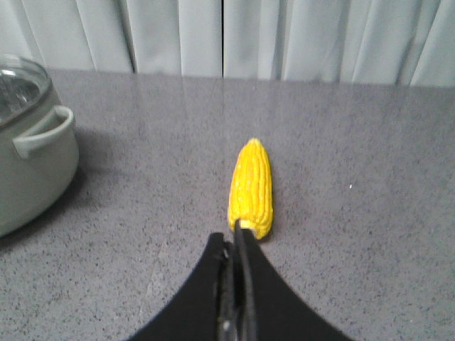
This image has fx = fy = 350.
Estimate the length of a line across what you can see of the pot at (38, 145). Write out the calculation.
Physical size ≈ 19.1 cm
Opposite edges: (39, 65), (39, 213)
Apparent size = 213 - 65 = 148 px
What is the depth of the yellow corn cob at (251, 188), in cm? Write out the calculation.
Physical size ≈ 4.8 cm
Opposite edges: (230, 188), (271, 188)
Apparent size = 271 - 230 = 41 px
Depth = focal length * physical size / apparent size = 350 * 4.8 / 41 = 41.0 cm
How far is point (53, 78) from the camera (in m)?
0.746
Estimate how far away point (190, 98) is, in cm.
67.7
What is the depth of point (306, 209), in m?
0.443
